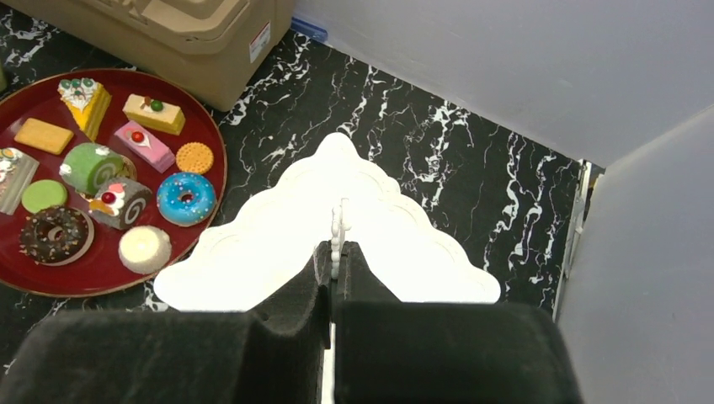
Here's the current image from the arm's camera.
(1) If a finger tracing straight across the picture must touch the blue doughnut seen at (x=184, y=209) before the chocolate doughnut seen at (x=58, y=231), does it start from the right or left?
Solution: right
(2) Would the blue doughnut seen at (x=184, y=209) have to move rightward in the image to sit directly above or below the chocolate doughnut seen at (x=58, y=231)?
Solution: no
